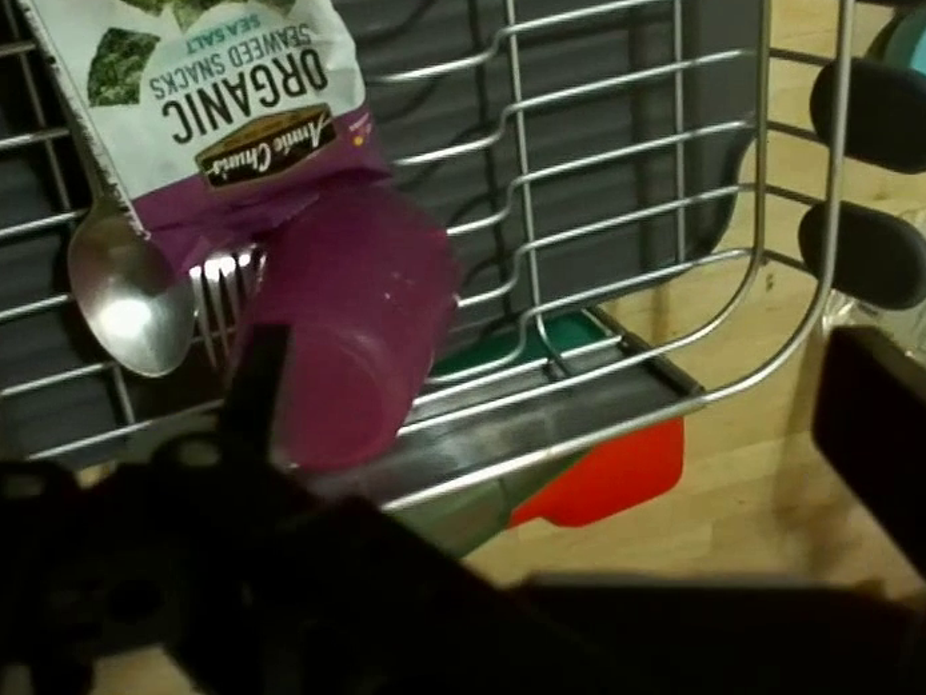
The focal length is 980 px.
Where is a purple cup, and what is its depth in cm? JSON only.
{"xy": [356, 280], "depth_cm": 30.6}
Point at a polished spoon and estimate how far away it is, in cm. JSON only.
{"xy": [131, 294], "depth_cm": 34.5}
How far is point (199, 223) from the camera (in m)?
0.323
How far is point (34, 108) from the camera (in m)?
0.333
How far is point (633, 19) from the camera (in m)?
0.417
